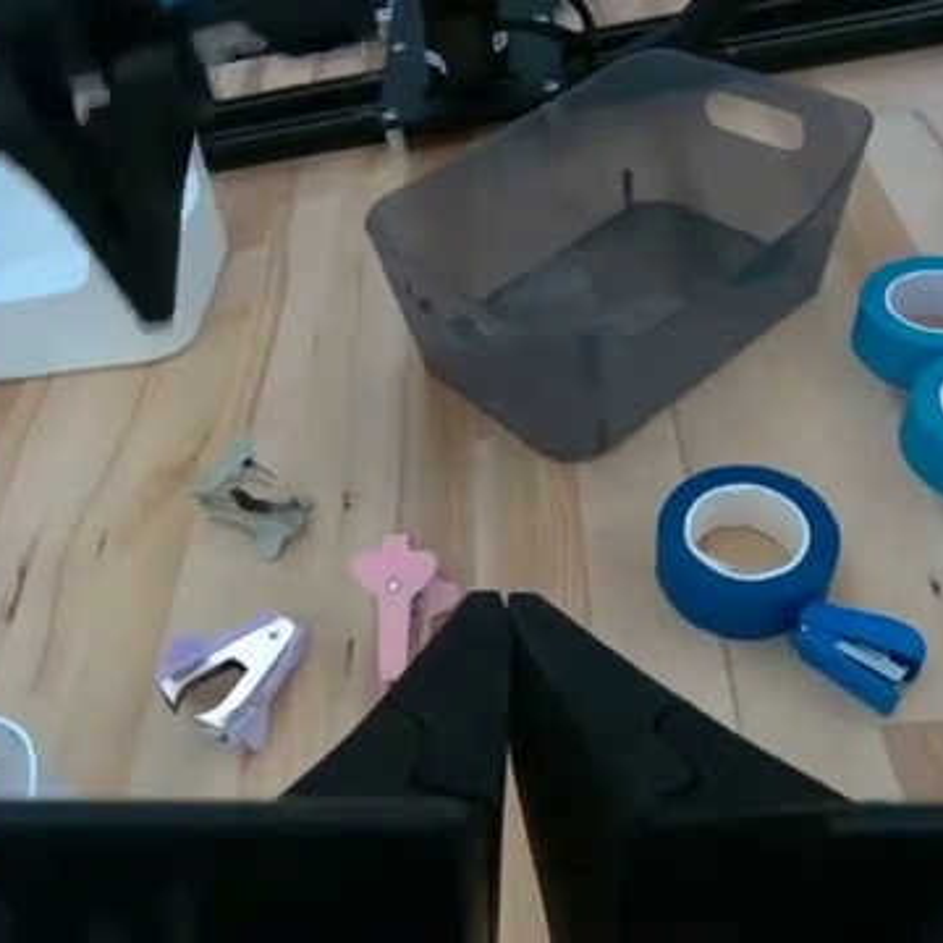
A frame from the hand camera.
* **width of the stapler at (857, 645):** 3 centimetres.
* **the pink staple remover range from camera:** 31 centimetres.
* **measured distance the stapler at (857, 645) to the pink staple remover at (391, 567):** 16 centimetres.
